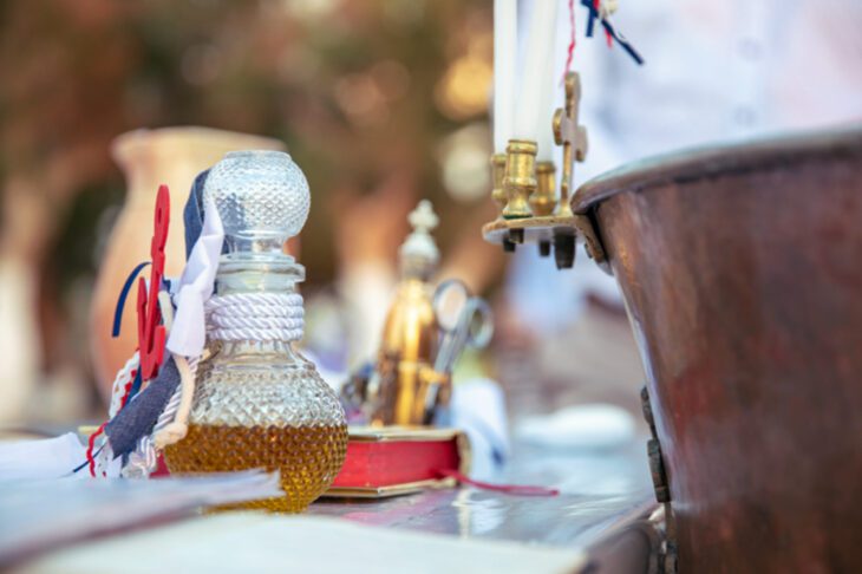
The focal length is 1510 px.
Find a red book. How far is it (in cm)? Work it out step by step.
Position in the image: (399, 461)
Endpoints: (338, 474), (469, 448)
Span in pixels = sqrt((469 - 338)^2 + (474 - 448)^2) = 134 px
True span: about 8.0 cm
Distance from the camera = focal length * true span / span in pixels = 1510 * 8.0 / 134 = 90.1 cm
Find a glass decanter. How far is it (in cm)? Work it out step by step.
Position in the image: (260, 360)
Endpoints: (253, 151), (270, 509)
Span in pixels = sqrt((270 - 253)^2 + (509 - 151)^2) = 358 px
True span: about 18.3 cm
Distance from the camera = focal length * true span / span in pixels = 1510 * 18.3 / 358 = 77.2 cm
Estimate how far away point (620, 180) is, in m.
0.697
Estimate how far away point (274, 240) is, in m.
0.802
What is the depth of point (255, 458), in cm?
75.0
